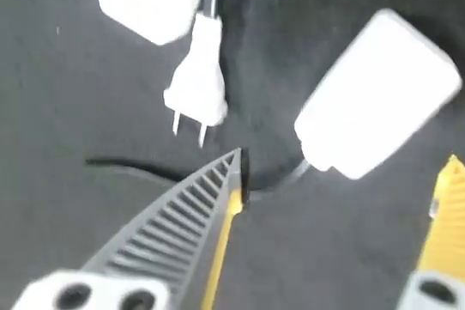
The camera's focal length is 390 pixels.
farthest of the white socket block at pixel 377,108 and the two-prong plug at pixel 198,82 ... The two-prong plug
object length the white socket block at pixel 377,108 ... 0.060 m
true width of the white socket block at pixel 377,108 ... 0.034 m
